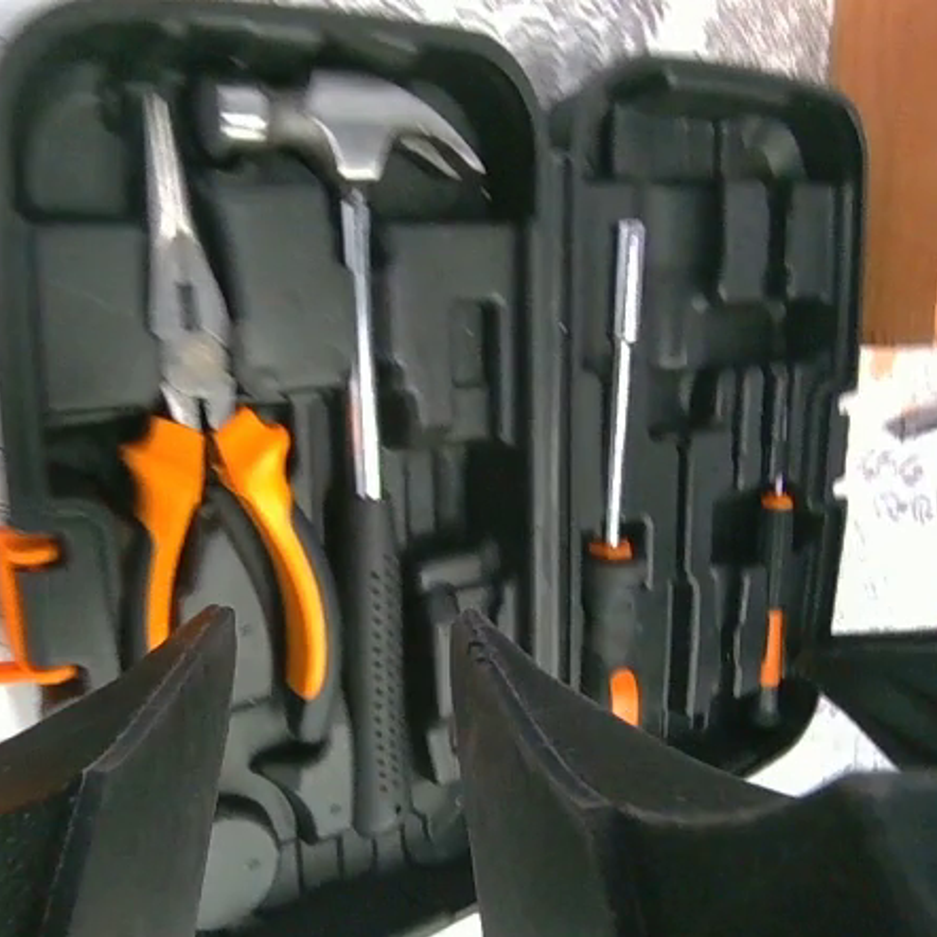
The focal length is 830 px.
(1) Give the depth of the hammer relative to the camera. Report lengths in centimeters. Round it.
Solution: 20 cm
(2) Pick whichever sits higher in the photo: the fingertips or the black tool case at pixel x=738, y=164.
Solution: The black tool case at pixel x=738, y=164
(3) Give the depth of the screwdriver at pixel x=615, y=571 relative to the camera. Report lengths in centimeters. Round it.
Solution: 27 cm
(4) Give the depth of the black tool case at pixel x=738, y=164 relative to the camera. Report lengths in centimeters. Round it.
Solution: 28 cm
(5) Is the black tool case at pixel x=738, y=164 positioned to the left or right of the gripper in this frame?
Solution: Right
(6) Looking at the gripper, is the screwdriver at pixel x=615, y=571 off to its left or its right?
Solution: Right
